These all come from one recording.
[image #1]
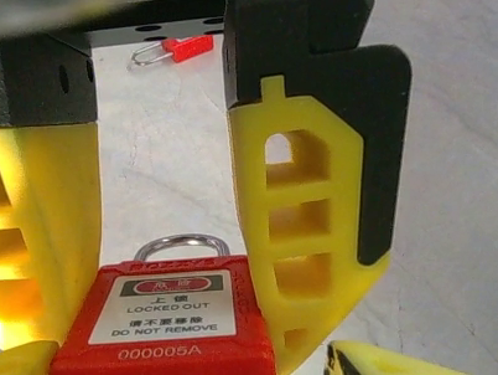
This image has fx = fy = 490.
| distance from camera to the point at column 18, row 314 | 89 mm. |
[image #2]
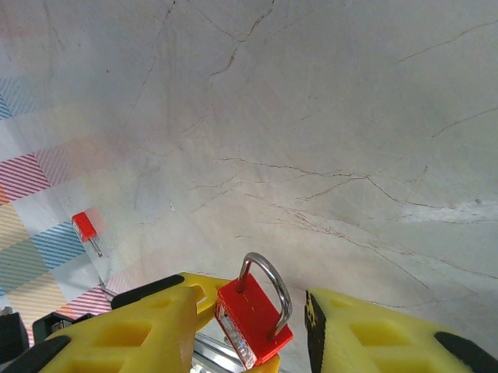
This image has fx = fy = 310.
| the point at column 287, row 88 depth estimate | 141 mm. |
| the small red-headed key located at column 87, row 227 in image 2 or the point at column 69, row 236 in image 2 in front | The small red-headed key located at column 87, row 227 in image 2. |
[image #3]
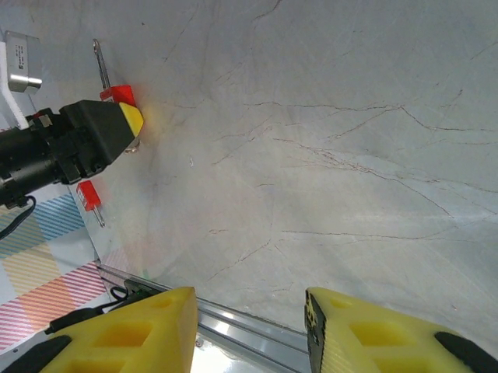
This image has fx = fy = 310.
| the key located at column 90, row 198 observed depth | 530 mm. |
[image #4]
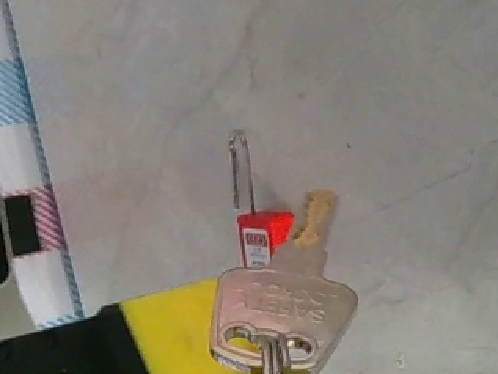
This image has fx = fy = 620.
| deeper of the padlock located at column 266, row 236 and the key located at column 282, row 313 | The padlock. |
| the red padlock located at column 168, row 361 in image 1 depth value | 79 mm. |
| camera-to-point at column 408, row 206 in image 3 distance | 157 mm. |
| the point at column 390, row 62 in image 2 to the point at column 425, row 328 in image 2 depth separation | 42 mm. |
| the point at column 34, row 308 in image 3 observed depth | 665 mm. |
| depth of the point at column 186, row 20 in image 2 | 168 mm. |
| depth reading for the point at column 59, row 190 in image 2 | 605 mm. |
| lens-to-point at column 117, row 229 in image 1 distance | 357 mm. |
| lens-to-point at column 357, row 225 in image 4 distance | 361 mm. |
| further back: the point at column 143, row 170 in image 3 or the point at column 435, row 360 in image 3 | The point at column 143, row 170 in image 3. |
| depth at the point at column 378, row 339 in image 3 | 72 mm. |
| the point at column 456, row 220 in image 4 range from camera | 305 mm. |
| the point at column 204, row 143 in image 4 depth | 475 mm. |
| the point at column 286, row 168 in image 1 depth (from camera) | 87 mm. |
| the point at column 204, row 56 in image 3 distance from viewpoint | 225 mm. |
